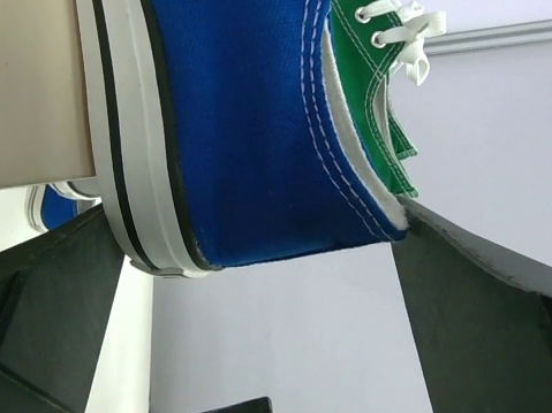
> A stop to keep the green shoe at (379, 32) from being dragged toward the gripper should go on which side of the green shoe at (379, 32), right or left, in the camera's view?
left
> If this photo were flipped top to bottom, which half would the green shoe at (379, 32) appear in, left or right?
right
